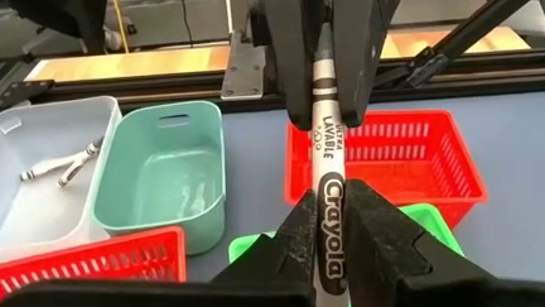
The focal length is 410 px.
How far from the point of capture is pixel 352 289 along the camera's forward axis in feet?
0.258

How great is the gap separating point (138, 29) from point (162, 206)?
2277 mm

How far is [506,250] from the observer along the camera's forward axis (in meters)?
0.328

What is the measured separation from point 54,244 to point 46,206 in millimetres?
128

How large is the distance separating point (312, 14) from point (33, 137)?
42.2 cm

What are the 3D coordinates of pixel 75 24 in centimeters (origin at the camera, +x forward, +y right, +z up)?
(198.2, -97.5, 63.6)

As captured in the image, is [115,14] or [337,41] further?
[115,14]

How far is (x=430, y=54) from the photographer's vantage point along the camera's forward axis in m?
0.451

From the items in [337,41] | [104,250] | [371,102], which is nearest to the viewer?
[337,41]

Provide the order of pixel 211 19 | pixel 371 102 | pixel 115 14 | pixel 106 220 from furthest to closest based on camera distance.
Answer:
1. pixel 211 19
2. pixel 115 14
3. pixel 371 102
4. pixel 106 220

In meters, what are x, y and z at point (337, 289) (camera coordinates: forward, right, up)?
(0.092, 0.014, -0.030)

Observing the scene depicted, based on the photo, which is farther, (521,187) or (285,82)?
(521,187)

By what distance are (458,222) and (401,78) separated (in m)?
0.207

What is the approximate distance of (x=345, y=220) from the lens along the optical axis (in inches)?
3.43

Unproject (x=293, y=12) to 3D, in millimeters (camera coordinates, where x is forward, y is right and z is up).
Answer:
(110, 6, 39)

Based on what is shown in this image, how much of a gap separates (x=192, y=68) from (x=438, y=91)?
0.325 metres

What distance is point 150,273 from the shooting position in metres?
0.317

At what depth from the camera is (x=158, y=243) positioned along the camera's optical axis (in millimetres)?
302

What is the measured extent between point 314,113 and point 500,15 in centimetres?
40.2

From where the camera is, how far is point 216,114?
411 mm

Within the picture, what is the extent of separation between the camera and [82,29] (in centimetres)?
191.3

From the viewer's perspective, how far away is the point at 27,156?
0.442 metres
